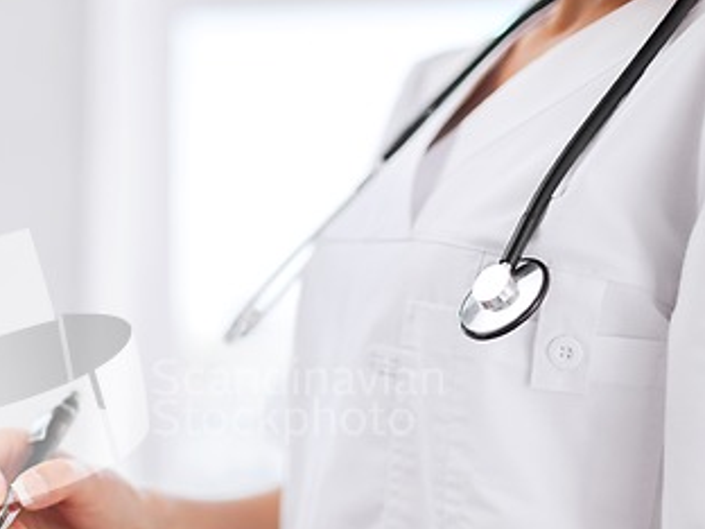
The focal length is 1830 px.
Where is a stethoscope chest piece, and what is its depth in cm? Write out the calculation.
Position in the image: (502, 299)
Opposite edges: (464, 331), (543, 265)
Size in the image = sqrt((543 - 464)^2 + (331 - 265)^2) = 103 px
Real size: about 5.2 cm
Depth = focal length * real size / size in the image = 1830 * 5.2 / 103 = 92.4 cm
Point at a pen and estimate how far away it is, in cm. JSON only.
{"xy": [37, 455], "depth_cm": 109.8}
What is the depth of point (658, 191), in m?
0.94
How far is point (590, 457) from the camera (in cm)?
96.6
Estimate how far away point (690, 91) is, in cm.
94.1
